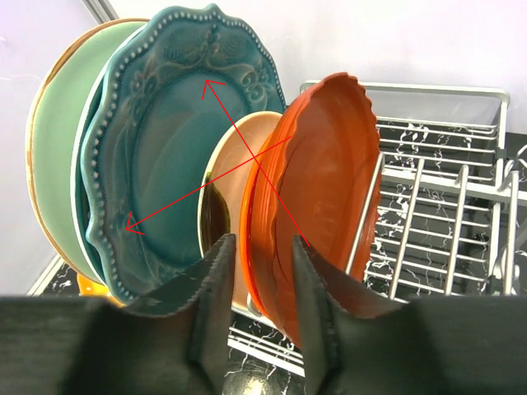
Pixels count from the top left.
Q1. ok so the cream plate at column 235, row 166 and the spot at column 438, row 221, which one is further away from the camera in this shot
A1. spot at column 438, row 221

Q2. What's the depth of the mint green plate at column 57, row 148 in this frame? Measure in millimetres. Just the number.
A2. 162

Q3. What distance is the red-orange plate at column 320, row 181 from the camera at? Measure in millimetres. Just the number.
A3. 226

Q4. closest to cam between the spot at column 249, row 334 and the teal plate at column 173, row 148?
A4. teal plate at column 173, row 148

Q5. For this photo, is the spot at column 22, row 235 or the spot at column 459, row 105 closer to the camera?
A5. spot at column 459, row 105

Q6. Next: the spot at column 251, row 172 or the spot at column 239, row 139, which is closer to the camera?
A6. spot at column 251, row 172

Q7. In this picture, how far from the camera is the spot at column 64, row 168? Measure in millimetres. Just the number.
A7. 163

